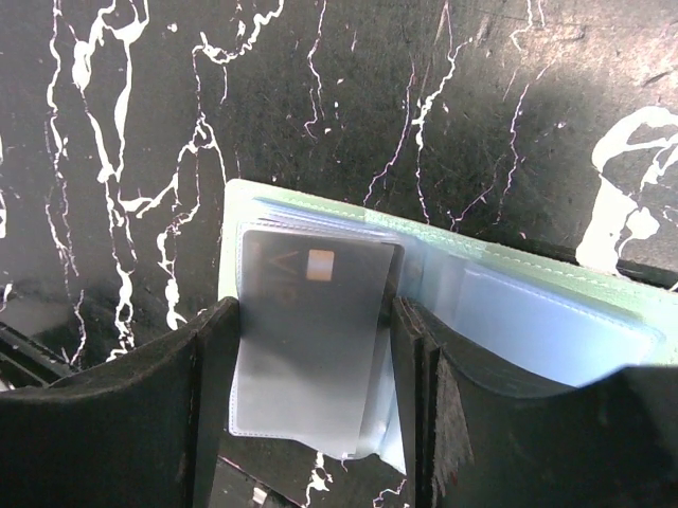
Say the depth of the sleeved dark credit card at <308, 365>. 0.152 m.
Give an estimate of the distance between the sleeved dark credit card at <308, 365> and the spot at <217, 34>. 0.127 m.
distance from camera to the spot at <194, 165>? 0.176 m.
In this picture, how far from the camera is the spot at <217, 34>? 0.153 m.
For this image, is the camera closer to the spot at <405, 67> or not, when compared with the spot at <48, 220>? Write 1 for yes and 0 for no. 1
Estimate the distance between the camera and the spot at <12, 147>. 0.225 m.
